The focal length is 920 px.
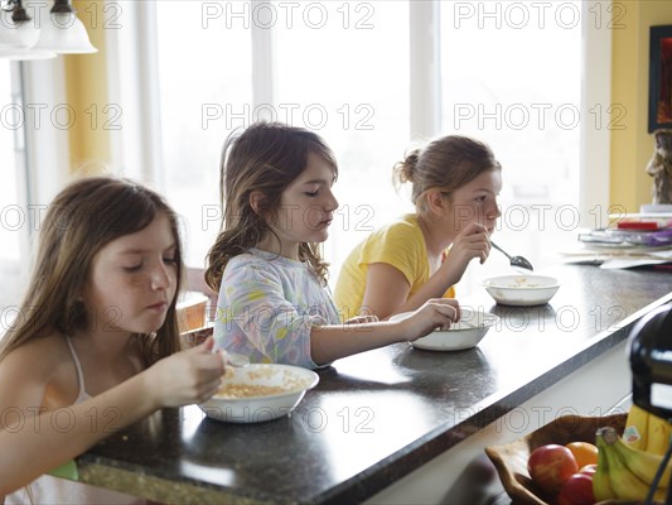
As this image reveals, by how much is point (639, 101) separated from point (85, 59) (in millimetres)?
3064

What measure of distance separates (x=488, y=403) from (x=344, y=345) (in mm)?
321

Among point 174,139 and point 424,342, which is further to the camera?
point 174,139

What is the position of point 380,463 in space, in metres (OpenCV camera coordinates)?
(0.05, 0.25, 1.09)

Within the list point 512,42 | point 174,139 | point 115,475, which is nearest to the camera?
point 115,475

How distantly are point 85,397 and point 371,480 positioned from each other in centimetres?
59

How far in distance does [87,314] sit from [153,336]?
195 millimetres

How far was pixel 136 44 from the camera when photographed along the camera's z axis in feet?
16.8

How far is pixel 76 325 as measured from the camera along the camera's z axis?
1498 millimetres

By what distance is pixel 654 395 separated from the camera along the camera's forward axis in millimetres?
905

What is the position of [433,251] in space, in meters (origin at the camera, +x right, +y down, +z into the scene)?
(0.25, 0.00, 2.42)

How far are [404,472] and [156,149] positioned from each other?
4.28m

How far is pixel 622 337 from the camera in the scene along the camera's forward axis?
1.88 meters

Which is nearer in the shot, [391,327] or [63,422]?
[63,422]

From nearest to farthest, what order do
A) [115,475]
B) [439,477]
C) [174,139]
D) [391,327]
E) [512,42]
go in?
[115,475] → [439,477] → [391,327] → [512,42] → [174,139]

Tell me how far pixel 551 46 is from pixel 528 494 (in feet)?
10.1

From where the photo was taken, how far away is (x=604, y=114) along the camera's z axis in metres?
3.70

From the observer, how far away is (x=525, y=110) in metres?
4.11

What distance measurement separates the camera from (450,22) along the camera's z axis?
426 centimetres

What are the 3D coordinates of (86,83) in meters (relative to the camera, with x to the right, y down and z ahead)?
(-1.40, -0.95, 5.18)

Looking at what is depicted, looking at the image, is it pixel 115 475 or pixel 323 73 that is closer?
pixel 115 475

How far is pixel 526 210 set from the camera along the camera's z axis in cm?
417

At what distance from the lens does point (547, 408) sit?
5.55 feet
